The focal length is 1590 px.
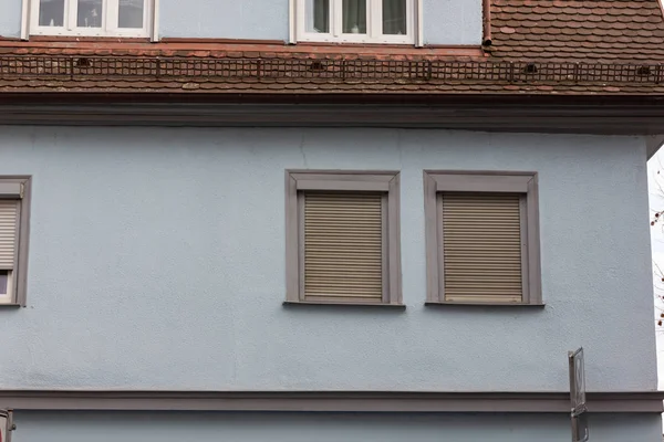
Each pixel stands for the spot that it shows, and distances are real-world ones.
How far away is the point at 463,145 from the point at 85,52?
14.6 ft

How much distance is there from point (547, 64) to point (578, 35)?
79cm

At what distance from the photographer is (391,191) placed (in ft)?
58.4

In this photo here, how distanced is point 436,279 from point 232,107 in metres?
2.98

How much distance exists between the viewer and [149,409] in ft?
55.9

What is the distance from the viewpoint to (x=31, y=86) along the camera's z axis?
17.7 meters

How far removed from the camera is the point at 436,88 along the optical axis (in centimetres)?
1788

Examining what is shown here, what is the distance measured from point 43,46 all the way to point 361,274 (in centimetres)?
452

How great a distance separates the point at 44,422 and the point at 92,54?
4.20 metres

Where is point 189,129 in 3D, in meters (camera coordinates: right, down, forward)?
(-1.61, -1.03, 18.00)

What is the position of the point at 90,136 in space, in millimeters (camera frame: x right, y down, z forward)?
(-2731, -956, 17938)

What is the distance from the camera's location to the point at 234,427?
17.1 meters

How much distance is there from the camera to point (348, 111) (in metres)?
17.9

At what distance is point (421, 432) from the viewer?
17156mm

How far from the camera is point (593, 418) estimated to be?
1734cm

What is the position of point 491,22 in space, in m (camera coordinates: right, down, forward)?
(1.89, -2.35, 18.81)

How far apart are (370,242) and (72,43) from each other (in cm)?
416

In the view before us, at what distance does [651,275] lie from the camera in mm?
17797
